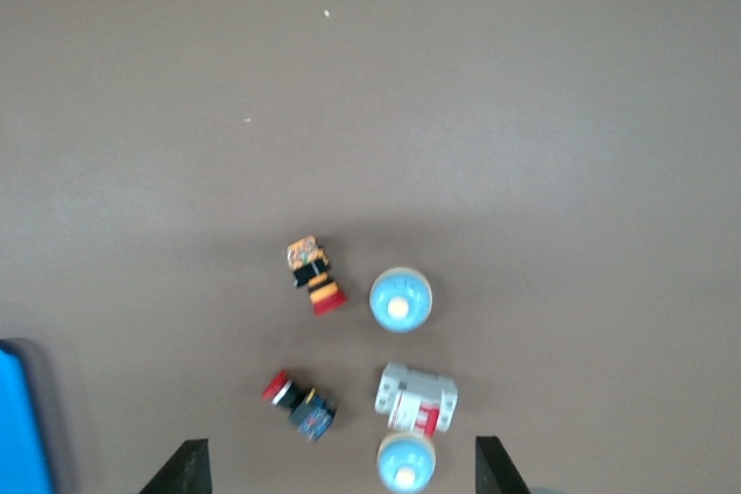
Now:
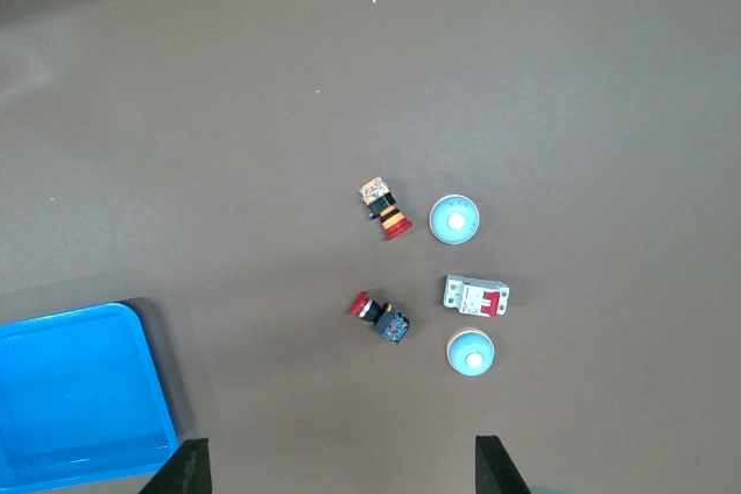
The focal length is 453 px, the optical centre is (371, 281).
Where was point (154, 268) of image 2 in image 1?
[42, 307]
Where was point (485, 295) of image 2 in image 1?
[422, 406]
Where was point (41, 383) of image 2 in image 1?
out of view
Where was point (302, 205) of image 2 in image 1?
[219, 256]
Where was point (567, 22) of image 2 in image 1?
[571, 66]
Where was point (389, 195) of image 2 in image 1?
[321, 261]
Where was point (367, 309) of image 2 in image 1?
[283, 394]
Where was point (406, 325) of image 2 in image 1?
[328, 419]
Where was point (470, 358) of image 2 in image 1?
[400, 472]
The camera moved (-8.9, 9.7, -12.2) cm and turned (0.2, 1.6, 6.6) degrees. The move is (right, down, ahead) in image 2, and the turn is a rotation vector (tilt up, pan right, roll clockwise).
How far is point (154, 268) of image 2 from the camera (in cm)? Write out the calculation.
Same point in image 1: (42, 307)
Lens distortion: small
Corrected for the turn = (42, 307) rotated by (-0.2, -1.6, -6.6) degrees = (28, 348)
Parallax in x = 28 − 154 = -126 px
Pixels from centre = 28 − 371 = -343 px
Depth = (focal length × move right − pixels from centre × move ahead) / parallax = (453 × (-8.9) − (-343) × (-12.2)) / (-126) = (-4031.7 − 4184.6) / (-126) = -8216.3 / (-126) = 65.2 cm
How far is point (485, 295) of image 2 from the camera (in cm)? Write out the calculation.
Same point in image 1: (422, 406)
Lens distortion: small
Corrected for the turn = (422, 406) rotated by (-0.2, -1.6, -6.6) degrees = (423, 401)
Parallax in y = 401 − 295 = 106 px
Pixels from centre = 401 − 281 = 120 px
Depth = (focal length × move down − pixels from centre × move ahead) / parallax = (453 × 9.7 − 120 × (-12.2)) / 106 = (4394.1 − (-1464)) / 106 = 5858.1 / 106 = 55.3 cm
